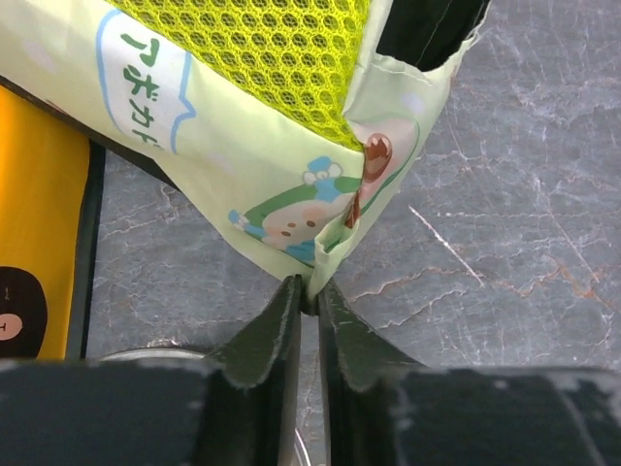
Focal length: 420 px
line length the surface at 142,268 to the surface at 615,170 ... 0.340 metres
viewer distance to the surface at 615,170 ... 0.312 metres
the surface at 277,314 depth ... 0.105 metres
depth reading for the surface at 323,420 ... 0.047 metres
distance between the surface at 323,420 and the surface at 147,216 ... 0.212 metres
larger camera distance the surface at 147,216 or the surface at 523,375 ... The surface at 147,216
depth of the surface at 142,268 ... 0.228 metres
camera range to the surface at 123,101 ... 0.122 metres
